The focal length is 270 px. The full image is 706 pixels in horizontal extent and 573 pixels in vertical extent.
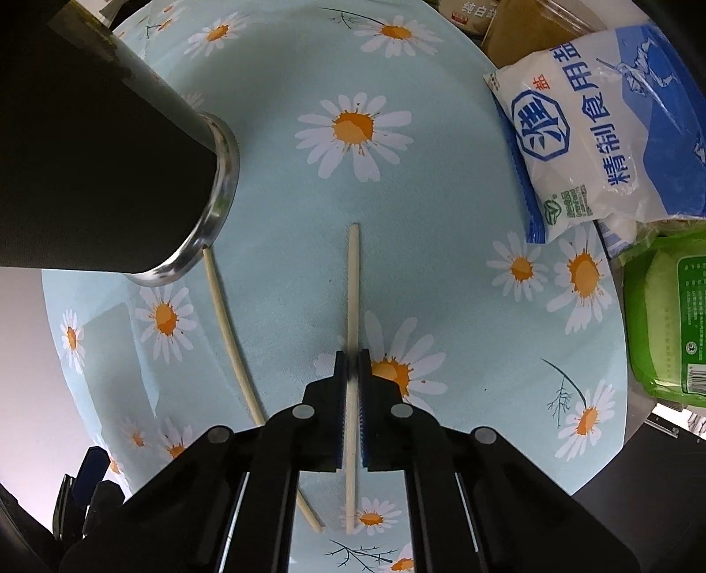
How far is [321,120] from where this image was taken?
5.01 inches

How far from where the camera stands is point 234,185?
131mm

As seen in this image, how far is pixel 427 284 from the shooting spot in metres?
0.126

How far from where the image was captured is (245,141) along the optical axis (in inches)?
5.15

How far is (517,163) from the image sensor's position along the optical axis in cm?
11.7

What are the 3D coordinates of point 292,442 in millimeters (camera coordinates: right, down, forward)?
(-16, 41, 65)

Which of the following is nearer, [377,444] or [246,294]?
[377,444]

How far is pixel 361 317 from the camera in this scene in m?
0.128

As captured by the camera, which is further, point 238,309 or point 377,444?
point 238,309

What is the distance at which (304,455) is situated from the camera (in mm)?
65

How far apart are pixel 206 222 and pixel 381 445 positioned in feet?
0.431

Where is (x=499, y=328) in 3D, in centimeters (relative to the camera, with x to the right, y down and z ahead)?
(7.7, 1.9, 12.4)

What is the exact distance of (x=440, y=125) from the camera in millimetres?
123

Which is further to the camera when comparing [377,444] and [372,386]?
[372,386]

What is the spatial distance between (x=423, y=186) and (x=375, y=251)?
4.2 centimetres

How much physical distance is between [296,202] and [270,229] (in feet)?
0.062

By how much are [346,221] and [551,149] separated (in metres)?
0.116

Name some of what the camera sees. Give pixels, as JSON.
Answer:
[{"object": "black utensil holder", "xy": [88, 176]}, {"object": "blue-and-white salt bag", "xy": [613, 132]}, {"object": "green packet", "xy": [666, 318]}]
